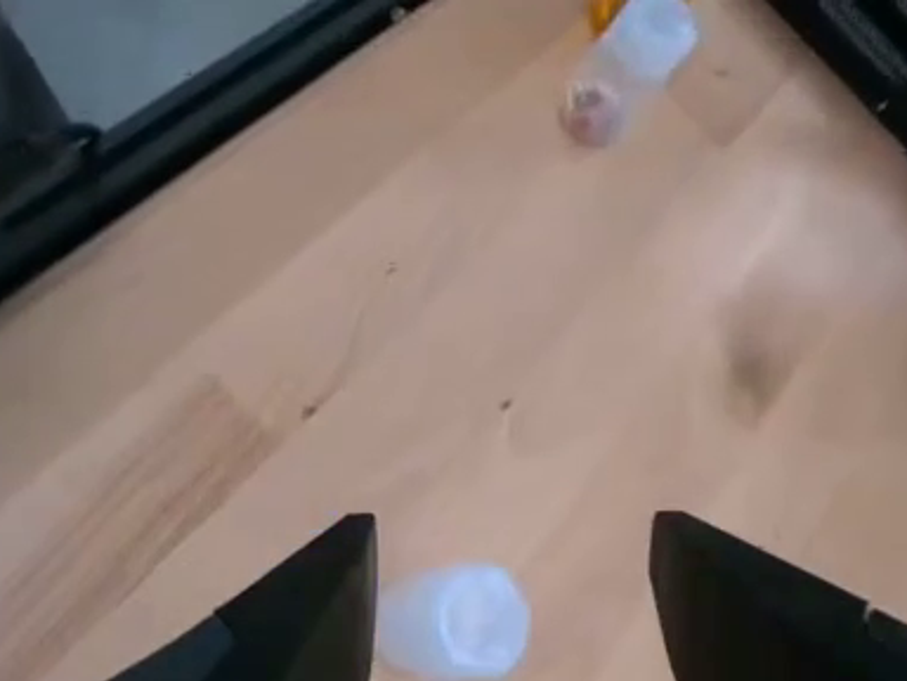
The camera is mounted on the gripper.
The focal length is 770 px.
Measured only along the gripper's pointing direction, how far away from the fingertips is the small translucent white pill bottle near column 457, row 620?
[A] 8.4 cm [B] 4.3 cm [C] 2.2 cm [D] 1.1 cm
A
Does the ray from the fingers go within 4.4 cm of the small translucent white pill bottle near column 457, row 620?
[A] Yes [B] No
B
